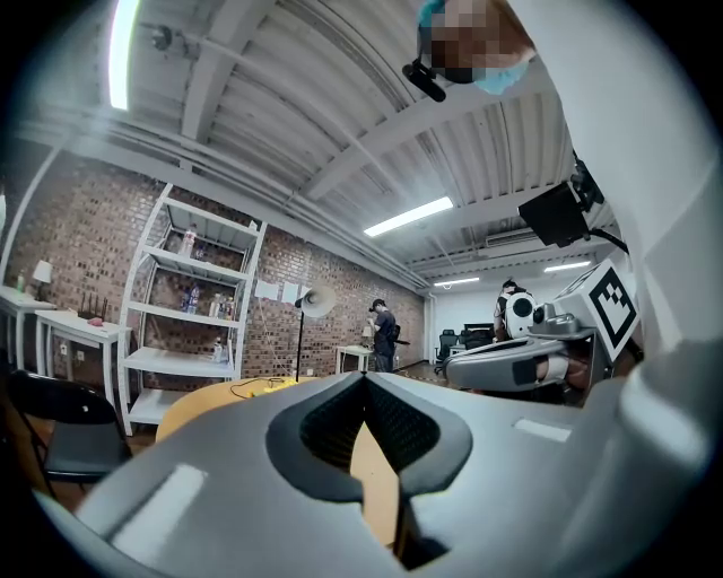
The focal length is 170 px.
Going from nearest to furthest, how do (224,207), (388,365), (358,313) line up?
(224,207) < (388,365) < (358,313)

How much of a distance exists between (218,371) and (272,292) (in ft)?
4.00

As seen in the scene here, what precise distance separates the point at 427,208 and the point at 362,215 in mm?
1399

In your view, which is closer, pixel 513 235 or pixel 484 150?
pixel 484 150

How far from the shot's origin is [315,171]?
193.8 centimetres

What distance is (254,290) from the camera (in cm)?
191.4

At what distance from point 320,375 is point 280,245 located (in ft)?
6.77

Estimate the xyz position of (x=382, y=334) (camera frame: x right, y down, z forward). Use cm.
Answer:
(36.2, 81.2, 273.1)

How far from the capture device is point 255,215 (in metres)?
1.99

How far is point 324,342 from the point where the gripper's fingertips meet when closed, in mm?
2715

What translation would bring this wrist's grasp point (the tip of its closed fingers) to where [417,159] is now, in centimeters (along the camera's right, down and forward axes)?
(66.5, -154.8, 157.0)

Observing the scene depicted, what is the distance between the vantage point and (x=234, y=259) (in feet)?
5.71

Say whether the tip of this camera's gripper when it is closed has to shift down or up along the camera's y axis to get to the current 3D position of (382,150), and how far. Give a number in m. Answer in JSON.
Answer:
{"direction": "up", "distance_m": 1.362}

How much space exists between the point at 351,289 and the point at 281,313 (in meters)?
1.44

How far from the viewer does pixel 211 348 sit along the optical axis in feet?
4.68

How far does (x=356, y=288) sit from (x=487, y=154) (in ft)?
9.62

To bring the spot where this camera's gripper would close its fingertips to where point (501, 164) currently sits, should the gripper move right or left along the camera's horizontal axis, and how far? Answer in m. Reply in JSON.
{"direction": "right", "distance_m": 1.705}

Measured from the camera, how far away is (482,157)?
4.727 feet

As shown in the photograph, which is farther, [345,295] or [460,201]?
[345,295]

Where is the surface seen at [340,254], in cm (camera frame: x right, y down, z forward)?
(-37.0, -58.3, 310.8)

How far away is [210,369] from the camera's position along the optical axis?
1011mm

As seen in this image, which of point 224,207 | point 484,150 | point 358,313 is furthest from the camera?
point 358,313

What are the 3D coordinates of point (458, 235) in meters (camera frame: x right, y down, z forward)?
(1.971, -1.022, 3.082)

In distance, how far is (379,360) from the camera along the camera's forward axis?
2.73 meters

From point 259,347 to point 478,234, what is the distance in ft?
13.65

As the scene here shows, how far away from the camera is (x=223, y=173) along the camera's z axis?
1422 mm

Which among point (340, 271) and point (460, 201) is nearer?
point (460, 201)
